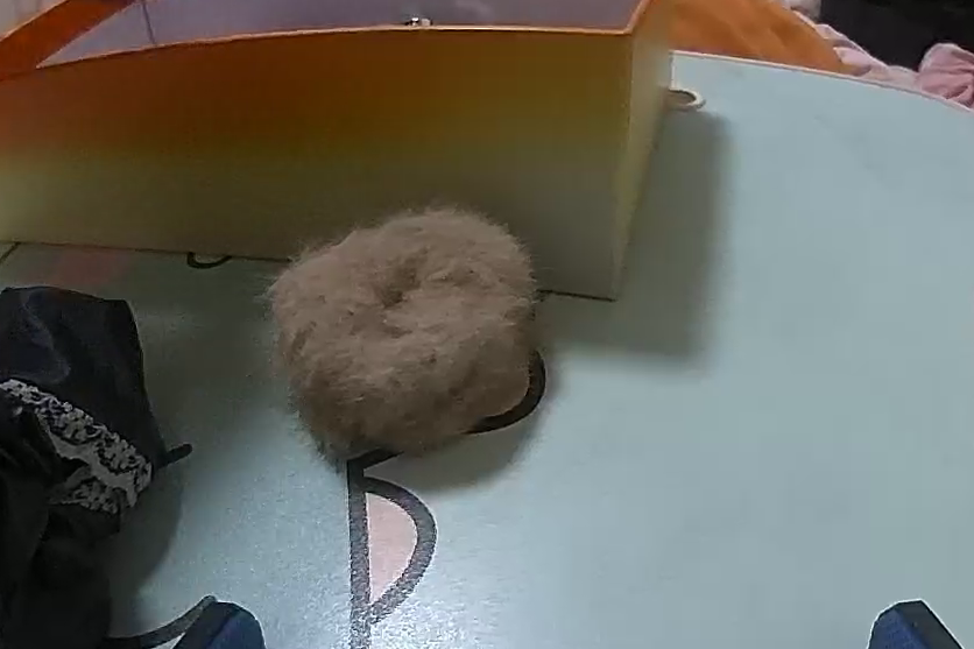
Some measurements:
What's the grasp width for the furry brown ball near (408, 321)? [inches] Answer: 2.1 in
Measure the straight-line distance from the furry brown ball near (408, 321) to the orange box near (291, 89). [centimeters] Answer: 6.6 cm
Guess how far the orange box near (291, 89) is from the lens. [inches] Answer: 5.7 in
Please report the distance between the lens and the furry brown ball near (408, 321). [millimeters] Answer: 133 mm
